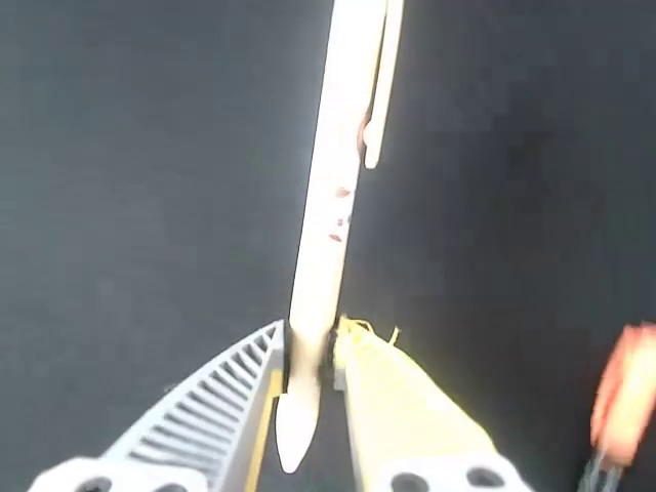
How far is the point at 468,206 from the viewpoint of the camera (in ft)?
0.627

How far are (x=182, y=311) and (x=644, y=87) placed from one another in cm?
20.9

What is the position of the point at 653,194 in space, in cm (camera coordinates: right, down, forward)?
(13.2, -1.9, 18.3)

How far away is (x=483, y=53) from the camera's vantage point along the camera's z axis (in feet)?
0.619

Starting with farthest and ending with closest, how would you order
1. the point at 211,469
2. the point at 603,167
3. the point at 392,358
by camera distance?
the point at 603,167 → the point at 392,358 → the point at 211,469

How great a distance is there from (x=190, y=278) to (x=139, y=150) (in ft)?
0.199

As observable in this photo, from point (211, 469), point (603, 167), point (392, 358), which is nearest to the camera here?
point (211, 469)

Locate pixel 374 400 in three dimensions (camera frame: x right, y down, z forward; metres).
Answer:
(0.012, 0.034, 0.100)

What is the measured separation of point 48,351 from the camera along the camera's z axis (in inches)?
8.30

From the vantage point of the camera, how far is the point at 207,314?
204 millimetres

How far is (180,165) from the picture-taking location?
0.204m

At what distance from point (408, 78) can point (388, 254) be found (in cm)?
7.3

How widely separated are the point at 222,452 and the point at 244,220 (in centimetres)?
13.0

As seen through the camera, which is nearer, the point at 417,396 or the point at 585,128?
the point at 417,396

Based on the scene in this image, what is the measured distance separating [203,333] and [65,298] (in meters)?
0.066

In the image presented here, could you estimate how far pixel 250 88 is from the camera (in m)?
0.200

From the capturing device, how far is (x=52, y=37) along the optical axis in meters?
0.210

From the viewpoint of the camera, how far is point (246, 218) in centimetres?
20.1

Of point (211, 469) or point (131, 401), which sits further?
point (131, 401)

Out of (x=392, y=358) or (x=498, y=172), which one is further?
(x=498, y=172)

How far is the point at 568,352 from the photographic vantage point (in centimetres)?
18.8

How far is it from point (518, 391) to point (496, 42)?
0.141 m

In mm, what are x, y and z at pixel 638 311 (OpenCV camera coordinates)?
(127, 27, 185)
